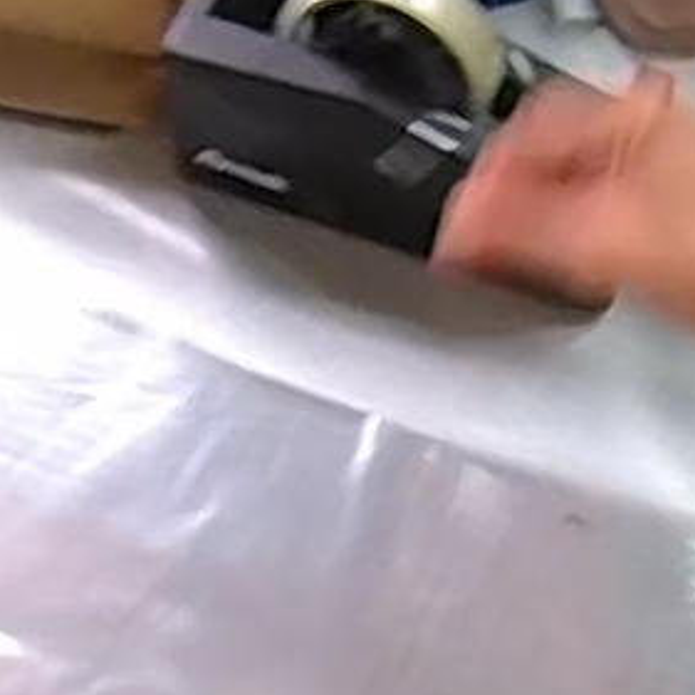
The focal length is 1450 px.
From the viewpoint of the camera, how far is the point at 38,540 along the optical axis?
56.6 centimetres

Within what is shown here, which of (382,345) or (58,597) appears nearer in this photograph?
(58,597)

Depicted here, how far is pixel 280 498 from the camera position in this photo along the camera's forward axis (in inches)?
22.76

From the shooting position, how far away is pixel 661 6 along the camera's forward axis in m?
0.675

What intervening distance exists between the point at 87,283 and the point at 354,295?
4.53 inches

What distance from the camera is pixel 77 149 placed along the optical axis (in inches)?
25.84

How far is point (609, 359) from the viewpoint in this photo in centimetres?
60.5

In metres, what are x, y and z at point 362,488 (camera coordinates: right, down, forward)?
(0.006, 0.056, 0.580)

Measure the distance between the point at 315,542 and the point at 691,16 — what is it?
12.32 inches

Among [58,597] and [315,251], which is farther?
[315,251]

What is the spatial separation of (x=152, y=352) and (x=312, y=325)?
69 millimetres

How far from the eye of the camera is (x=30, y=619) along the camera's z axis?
0.551 m

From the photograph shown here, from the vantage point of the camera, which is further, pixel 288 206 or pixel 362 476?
pixel 288 206

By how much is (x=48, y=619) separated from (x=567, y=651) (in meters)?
0.196

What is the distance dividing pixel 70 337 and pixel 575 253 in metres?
0.269

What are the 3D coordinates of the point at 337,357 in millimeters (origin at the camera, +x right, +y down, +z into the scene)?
(-4, 4, 608)

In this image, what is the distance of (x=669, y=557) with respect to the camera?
0.575 meters

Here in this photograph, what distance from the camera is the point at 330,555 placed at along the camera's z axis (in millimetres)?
569

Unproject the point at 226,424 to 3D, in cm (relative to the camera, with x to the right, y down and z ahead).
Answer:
(-4.9, 3.1, 59.1)

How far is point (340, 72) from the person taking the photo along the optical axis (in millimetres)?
567

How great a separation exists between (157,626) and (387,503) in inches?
3.96
